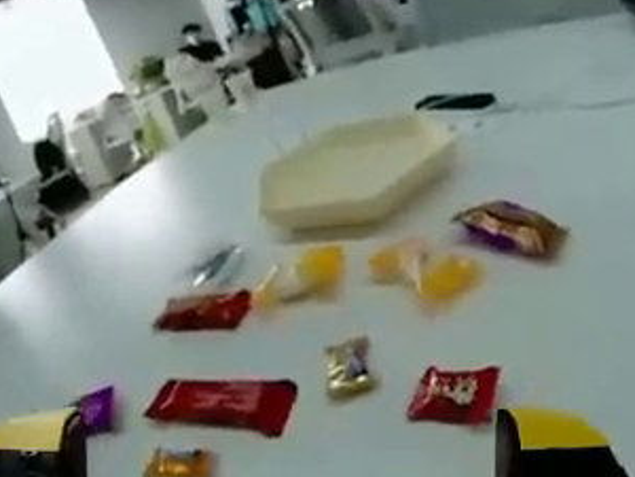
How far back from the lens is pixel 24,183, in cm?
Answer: 199.1 centimetres
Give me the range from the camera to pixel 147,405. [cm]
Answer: 27.7 centimetres
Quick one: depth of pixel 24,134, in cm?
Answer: 408.8 centimetres
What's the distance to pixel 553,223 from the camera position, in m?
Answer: 0.273 metres
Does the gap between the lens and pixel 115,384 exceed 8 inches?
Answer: yes
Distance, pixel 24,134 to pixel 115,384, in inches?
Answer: 197.9 inches
